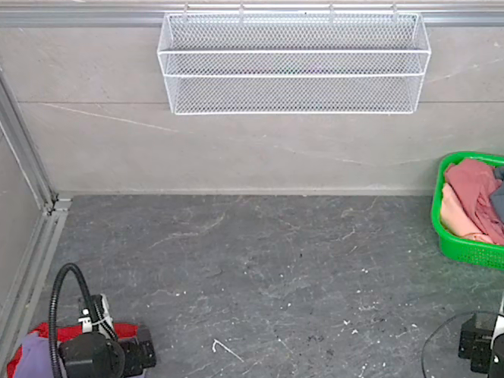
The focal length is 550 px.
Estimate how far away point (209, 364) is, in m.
0.970
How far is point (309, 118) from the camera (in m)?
1.108
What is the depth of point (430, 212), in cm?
107.2
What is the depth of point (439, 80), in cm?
105.1
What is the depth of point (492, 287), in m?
1.082
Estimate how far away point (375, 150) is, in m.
1.181
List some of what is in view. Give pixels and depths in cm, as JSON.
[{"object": "pink t shirt", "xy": [468, 209], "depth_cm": 105.9}, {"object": "white wire mesh shelf", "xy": [199, 69], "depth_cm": 89.5}]
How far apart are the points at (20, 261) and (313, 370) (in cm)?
67.9
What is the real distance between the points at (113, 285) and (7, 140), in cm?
36.3
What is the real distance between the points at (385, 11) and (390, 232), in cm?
44.4
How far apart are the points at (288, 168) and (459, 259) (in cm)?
40.5
